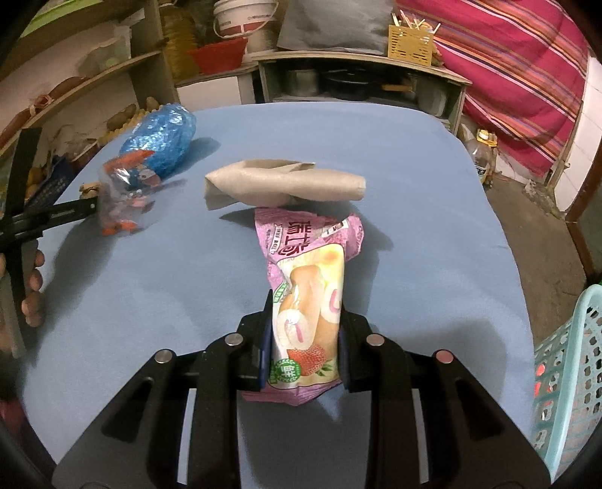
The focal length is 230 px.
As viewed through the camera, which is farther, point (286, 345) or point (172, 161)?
point (172, 161)

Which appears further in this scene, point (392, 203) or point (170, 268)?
point (392, 203)

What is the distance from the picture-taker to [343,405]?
3.66 inches

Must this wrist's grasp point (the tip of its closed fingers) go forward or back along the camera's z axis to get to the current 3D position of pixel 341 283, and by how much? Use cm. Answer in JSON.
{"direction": "back", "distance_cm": 3.2}

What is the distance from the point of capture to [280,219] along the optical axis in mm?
135

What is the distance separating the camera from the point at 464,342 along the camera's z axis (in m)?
0.103

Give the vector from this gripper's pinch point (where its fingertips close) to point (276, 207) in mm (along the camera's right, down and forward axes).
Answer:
(-16, -56, 12)

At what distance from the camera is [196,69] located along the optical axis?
776 mm

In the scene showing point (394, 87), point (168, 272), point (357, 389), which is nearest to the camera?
point (357, 389)

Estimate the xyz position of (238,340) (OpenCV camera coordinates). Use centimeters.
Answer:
(-2.2, 3.6, 7.4)

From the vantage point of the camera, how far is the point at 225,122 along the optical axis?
31.0 cm

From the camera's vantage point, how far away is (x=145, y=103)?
74.8cm

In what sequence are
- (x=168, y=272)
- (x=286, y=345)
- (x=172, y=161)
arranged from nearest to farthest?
(x=286, y=345) < (x=168, y=272) < (x=172, y=161)

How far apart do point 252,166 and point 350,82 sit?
0.812 metres

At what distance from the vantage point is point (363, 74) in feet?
2.339

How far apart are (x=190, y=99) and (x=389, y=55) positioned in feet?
2.528

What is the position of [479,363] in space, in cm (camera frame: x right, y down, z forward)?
(10.6, 7.4, 9.2)

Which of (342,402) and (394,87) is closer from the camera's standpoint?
(342,402)

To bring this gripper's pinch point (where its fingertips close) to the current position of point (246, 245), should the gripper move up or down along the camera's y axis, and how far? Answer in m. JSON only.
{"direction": "up", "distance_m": 0.032}

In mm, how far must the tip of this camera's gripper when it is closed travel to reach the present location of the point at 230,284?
49

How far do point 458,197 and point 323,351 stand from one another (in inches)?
7.42

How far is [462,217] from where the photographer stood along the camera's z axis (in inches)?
6.46

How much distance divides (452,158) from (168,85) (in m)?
0.991

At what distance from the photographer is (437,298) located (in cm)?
12.4

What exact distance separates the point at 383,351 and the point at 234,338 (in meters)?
0.052

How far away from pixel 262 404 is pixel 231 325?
5.0 cm

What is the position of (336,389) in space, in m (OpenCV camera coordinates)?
(0.018, 0.076, 0.099)
